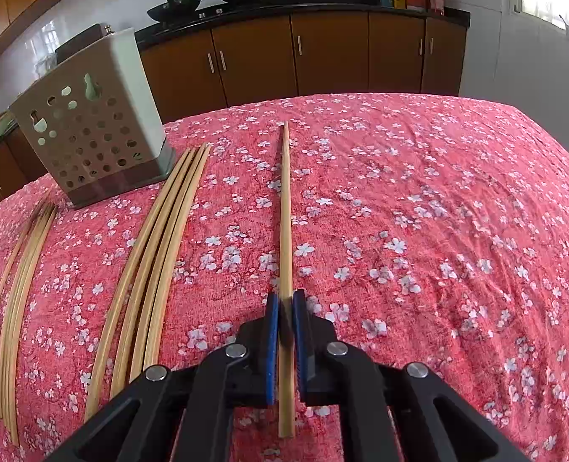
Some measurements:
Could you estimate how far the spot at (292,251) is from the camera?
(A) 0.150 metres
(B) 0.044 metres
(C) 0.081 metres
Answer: A
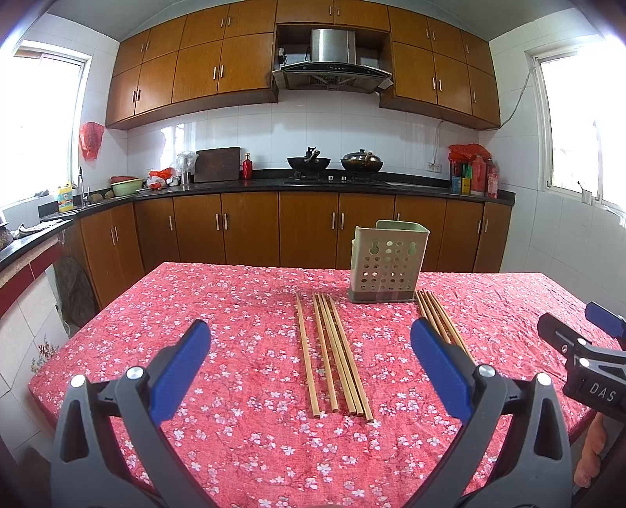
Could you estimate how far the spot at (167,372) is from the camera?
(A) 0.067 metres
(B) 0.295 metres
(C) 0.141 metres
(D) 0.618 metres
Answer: A
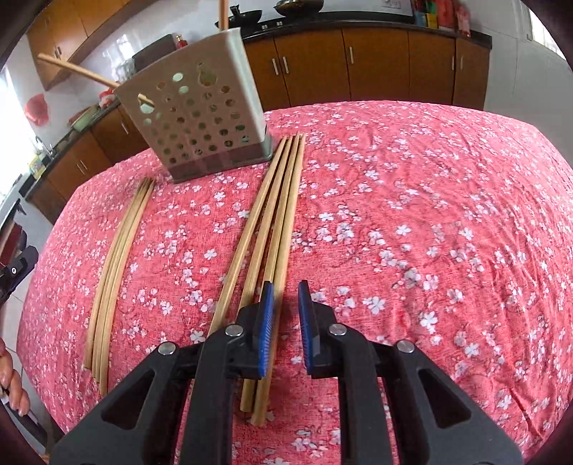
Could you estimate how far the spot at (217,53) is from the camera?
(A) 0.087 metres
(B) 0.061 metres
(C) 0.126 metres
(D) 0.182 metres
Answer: C
